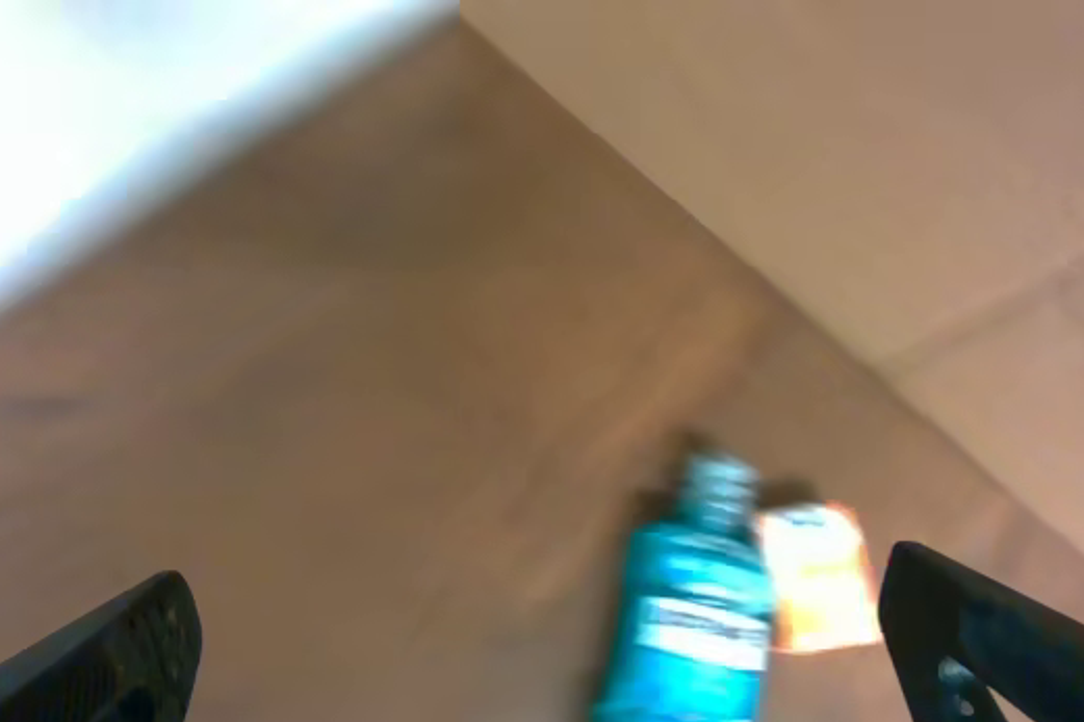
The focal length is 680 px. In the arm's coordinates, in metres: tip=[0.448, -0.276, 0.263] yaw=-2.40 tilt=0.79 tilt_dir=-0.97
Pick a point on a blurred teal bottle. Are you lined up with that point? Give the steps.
Blurred teal bottle: at (691, 627)
Where the gripper would land if lowered straight down: (447, 617)
Gap right in the picture ≈ 0.125 m
Gap up in the picture ≈ -0.003 m
Picture right, in the arm's axes = (cos(yaw), sin(yaw)) = (cos(-2.40), sin(-2.40)) = (-0.737, -0.675)
Picture up, in the arm's axes = (-sin(yaw), cos(yaw)) = (0.675, -0.737)
Move = gap right · picture right + gap up · picture up = 0.125 · (-0.737, -0.675) + (-0.003) · (0.675, -0.737) = (-0.094, -0.082) m
New position = tip + move = (0.448, -0.276) + (-0.094, -0.082) = (0.354, -0.358) m
Length of the move = √((-0.094)² + (-0.082)²) = 0.125 m
Lined up (within 0.02 m)? 0.125 ≥ 0.02, so no
